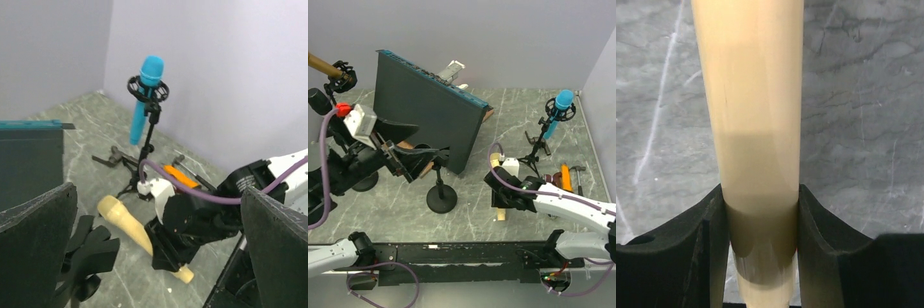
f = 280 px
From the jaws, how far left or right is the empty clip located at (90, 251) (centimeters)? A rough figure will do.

7 left

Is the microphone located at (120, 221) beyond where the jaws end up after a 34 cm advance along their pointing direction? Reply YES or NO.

NO

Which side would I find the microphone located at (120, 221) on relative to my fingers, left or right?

left

